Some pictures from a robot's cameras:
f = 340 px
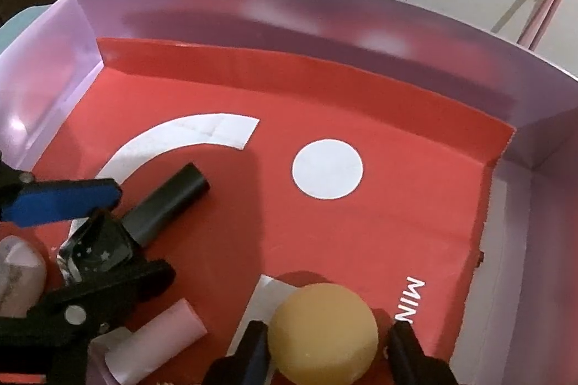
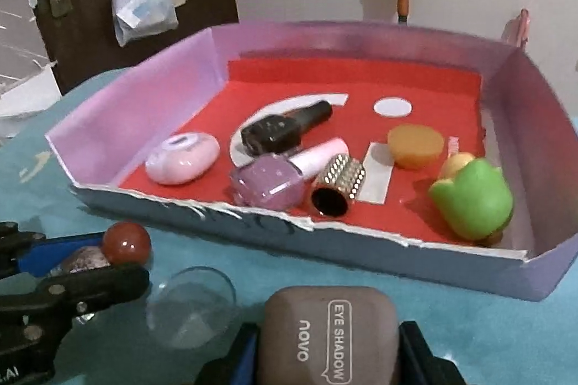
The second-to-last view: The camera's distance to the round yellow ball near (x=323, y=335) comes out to 10.9 cm.
